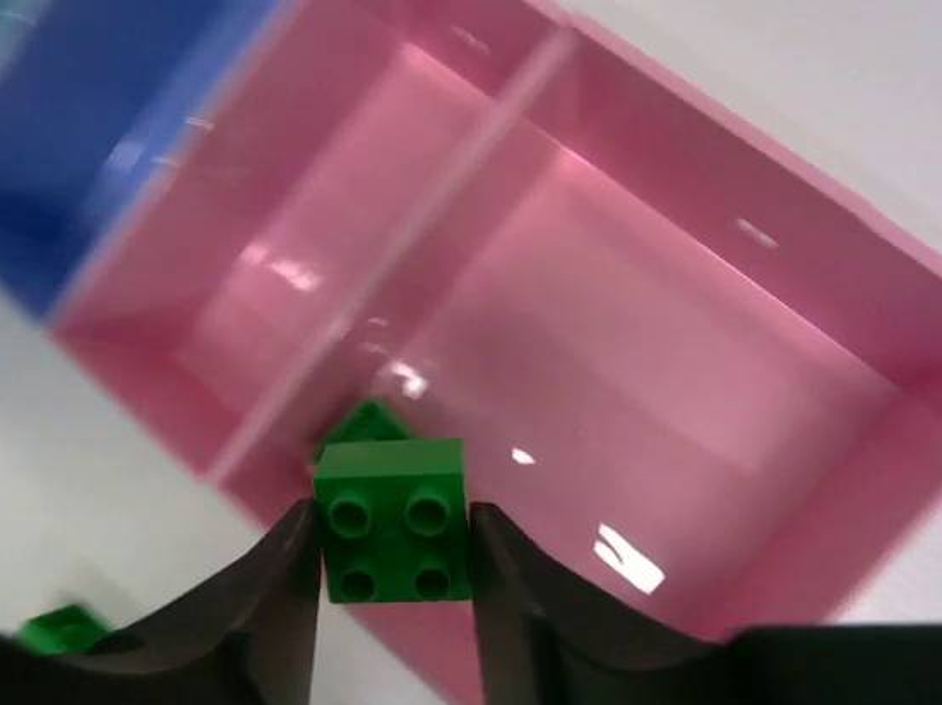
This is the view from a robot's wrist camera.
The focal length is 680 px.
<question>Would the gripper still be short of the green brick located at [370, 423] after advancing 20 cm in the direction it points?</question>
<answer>no</answer>
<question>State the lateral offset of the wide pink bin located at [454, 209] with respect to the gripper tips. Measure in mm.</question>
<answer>right: 18 mm</answer>
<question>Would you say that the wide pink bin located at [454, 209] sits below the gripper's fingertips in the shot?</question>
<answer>no</answer>
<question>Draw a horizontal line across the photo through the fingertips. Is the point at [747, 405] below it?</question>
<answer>no</answer>
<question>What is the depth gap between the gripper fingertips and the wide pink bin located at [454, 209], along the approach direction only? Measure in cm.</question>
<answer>10.0 cm</answer>
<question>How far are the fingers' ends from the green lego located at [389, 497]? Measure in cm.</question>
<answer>1.2 cm</answer>
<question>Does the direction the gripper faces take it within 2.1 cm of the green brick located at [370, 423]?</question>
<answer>no</answer>
